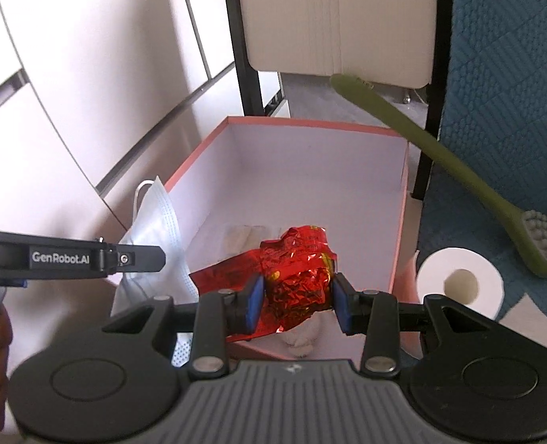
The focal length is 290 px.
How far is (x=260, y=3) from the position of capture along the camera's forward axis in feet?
1.17

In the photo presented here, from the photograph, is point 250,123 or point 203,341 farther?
point 250,123

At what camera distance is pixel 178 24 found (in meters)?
0.47

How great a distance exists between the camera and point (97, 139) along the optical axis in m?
0.40

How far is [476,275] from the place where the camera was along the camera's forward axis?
22.8 centimetres

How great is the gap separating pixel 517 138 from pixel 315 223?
32.4 centimetres

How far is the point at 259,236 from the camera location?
1.447 feet

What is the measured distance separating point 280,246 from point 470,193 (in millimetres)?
347

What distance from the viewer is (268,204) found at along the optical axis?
478mm

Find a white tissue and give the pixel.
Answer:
[537, 325]

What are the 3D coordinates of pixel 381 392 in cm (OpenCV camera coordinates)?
(2.0, 3.3, 4.7)

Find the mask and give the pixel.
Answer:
(157, 234)

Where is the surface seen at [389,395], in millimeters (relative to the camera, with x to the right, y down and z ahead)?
(21, 34, 46)

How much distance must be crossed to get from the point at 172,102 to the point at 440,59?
483 millimetres

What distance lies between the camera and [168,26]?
1.464ft

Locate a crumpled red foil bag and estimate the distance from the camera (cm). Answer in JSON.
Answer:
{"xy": [294, 273], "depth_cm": 13.2}

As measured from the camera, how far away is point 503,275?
1.012 feet

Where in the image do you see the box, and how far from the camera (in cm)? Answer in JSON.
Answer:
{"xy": [310, 123], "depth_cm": 42.3}

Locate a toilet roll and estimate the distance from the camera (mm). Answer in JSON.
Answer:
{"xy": [459, 285], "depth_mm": 237}

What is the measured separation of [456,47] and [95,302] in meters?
0.65

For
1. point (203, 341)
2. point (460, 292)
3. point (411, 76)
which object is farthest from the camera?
point (411, 76)

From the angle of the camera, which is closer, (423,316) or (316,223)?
(423,316)

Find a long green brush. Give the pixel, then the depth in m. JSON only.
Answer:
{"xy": [447, 157], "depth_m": 0.330}
